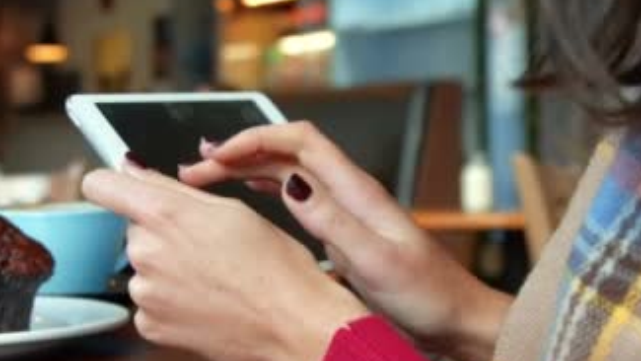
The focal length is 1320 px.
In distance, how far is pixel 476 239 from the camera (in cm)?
472

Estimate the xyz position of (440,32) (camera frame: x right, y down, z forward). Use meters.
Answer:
(0.62, -0.77, 6.87)

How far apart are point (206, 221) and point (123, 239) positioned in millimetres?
427

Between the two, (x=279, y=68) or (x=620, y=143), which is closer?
(x=620, y=143)

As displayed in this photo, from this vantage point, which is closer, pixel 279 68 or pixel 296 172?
pixel 296 172

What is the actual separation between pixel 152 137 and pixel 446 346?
306 mm

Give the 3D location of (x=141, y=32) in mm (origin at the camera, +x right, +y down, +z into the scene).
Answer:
(-1753, -1445, 12876)

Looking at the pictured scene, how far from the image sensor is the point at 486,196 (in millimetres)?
4552

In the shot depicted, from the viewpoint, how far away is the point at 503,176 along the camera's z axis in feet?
21.3

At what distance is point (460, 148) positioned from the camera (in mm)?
3050

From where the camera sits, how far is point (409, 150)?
274 centimetres

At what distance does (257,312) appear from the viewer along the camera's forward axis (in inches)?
34.6

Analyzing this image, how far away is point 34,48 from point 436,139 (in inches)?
486

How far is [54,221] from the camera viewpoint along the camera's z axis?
48.7 inches

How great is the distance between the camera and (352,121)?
2786mm

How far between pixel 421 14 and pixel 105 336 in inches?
232

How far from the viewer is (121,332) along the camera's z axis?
1.23 metres

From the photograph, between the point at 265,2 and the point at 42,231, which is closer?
the point at 42,231

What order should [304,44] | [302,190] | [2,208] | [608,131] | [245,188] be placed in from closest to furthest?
[608,131], [302,190], [245,188], [2,208], [304,44]

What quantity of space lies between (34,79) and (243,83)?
20.1ft

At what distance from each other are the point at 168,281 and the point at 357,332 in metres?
0.14

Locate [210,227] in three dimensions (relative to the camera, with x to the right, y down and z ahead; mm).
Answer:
(-74, 32, 884)

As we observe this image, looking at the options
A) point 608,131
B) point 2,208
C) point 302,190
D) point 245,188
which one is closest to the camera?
point 608,131
